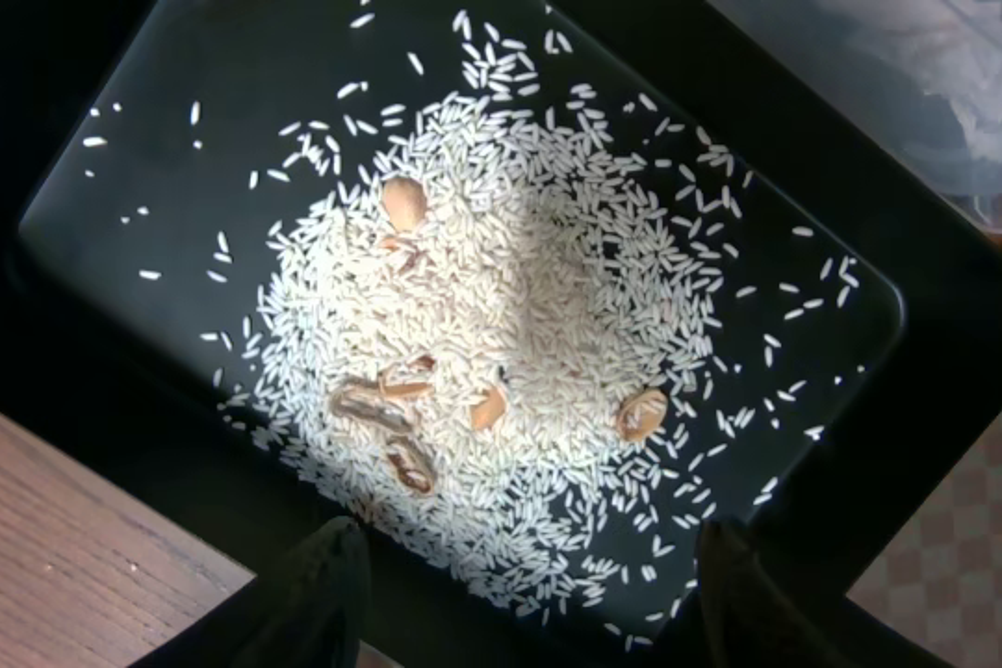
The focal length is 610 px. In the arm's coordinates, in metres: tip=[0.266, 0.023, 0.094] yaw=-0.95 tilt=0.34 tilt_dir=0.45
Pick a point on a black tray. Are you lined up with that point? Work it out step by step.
Black tray: at (954, 370)
Spot straight below the gripper: (507, 402)
Gap right in the picture ≈ 0.132 m
Gap up in the picture ≈ 0.015 m
Picture right, in the arm's axes = (cos(yaw), sin(yaw)) = (cos(-0.95), sin(-0.95)) = (0.582, -0.813)
Picture up, in the arm's axes = (-sin(yaw), cos(yaw)) = (0.813, 0.582)
Move = gap right × picture right + gap up × picture up = 0.132 × (0.582, -0.813) + 0.015 × (0.813, 0.582) = (0.089, -0.099) m
Goal = tip + move = (0.266, 0.023) + (0.089, -0.099) = (0.355, -0.076) m
Length of the move = √(0.089² + (-0.099)²) = 0.133 m
Lined up (within 0.02 m)? 0.133 ≥ 0.02, so no
